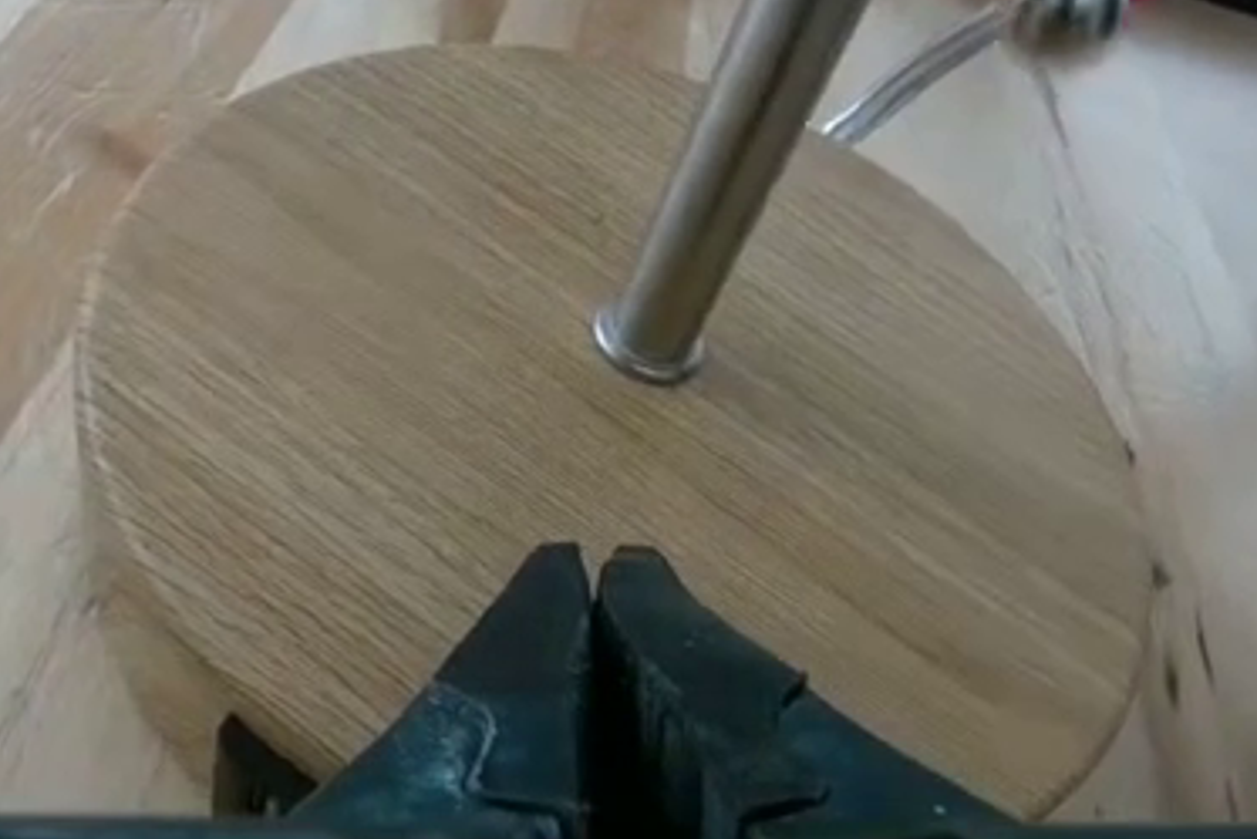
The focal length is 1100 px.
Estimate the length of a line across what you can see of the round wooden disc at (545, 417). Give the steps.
True size: about 14.3 cm
Edge pixels: (82, 389), (1125, 454)
Apparent size = sqrt((1125 - 82)^2 + (454 - 389)^2) = 1045 px
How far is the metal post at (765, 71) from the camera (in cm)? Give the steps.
True size: about 1.1 cm
Edge pixels: (722, 50), (816, 96)
Apparent size = sqrt((816 - 722)^2 + (96 - 50)^2) = 105 px
Depth = focal length * true size / apparent size = 1100 * 1.1 / 105 = 11.5 cm
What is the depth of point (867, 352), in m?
0.159
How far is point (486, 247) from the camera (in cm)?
15.6
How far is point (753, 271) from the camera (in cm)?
16.4
